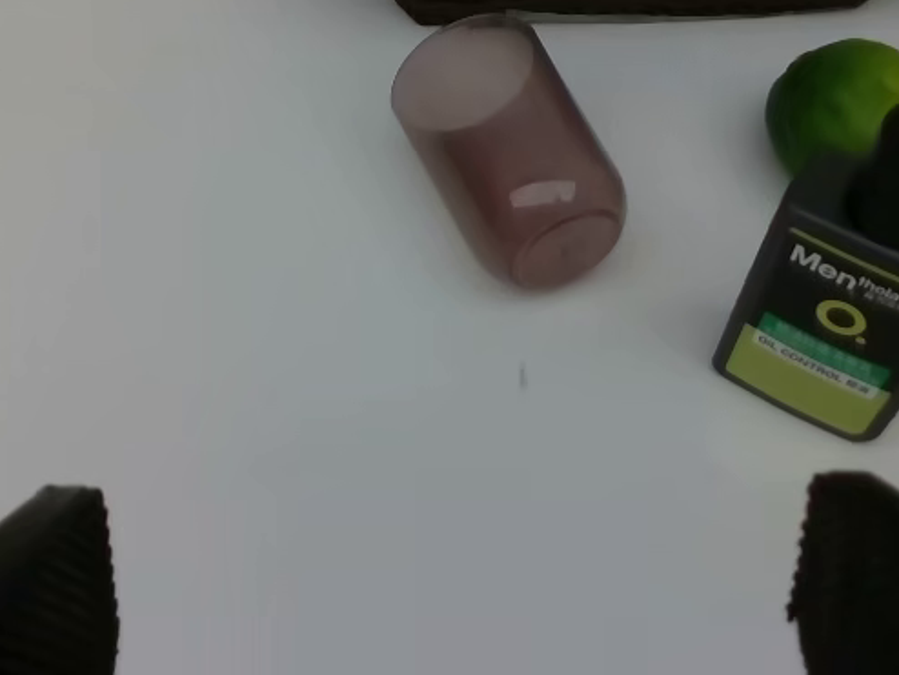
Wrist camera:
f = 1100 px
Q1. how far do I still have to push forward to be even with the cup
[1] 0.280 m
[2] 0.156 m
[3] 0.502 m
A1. [1] 0.280 m

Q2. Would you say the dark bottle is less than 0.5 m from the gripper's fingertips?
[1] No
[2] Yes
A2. [2] Yes

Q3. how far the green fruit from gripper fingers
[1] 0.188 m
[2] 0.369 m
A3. [2] 0.369 m

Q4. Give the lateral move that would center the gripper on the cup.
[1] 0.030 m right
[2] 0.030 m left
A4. [1] 0.030 m right

